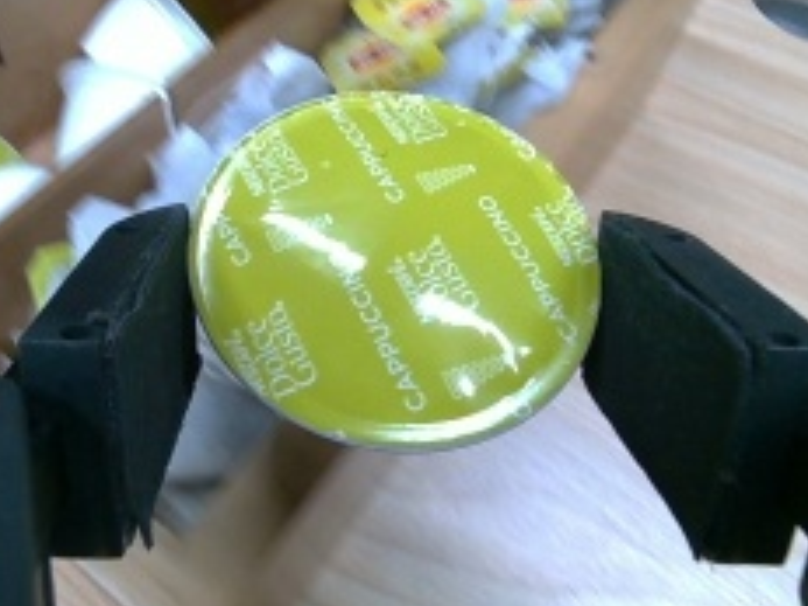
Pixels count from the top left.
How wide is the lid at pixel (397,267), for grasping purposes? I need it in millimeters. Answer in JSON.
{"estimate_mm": 46}

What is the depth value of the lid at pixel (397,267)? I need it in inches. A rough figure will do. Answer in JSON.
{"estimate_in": 3}

